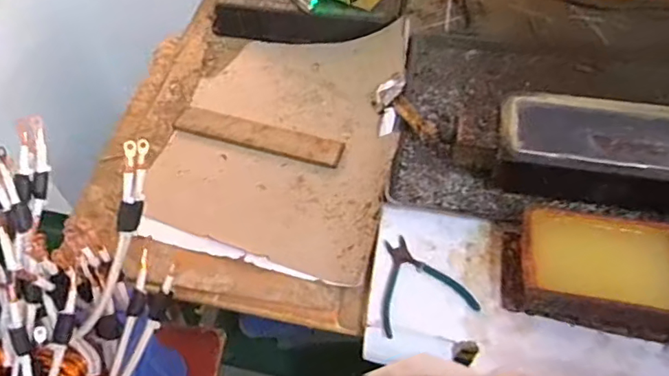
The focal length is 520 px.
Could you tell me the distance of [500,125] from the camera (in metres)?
0.79

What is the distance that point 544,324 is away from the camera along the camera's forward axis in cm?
67.4

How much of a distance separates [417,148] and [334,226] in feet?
0.62

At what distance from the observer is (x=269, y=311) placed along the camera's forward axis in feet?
2.38

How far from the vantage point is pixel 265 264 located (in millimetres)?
763

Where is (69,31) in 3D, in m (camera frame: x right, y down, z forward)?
(-0.763, -0.447, 1.515)

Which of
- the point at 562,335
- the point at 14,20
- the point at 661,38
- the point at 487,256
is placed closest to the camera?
the point at 562,335

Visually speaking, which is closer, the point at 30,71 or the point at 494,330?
the point at 494,330

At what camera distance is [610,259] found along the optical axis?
69.7 centimetres

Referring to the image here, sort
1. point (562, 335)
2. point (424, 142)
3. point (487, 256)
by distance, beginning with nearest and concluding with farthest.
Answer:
point (562, 335), point (487, 256), point (424, 142)

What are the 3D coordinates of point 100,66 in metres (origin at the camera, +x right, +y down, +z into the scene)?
(-0.712, -0.366, 1.597)

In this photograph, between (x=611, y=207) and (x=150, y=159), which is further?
(x=150, y=159)

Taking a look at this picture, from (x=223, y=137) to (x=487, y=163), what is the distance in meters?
0.44

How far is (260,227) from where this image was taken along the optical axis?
0.81m

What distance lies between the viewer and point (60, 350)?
52.1cm

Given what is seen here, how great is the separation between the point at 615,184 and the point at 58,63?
149.0 centimetres

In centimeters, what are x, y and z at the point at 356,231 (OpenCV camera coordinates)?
(3.1, 6.6, 77.8)

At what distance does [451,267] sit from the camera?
0.73 metres

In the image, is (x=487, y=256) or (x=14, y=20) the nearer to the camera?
(x=487, y=256)

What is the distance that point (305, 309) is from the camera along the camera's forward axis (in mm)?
723

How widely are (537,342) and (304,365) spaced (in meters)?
0.94

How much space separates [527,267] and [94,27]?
1400 mm

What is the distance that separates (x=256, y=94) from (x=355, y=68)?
189 millimetres
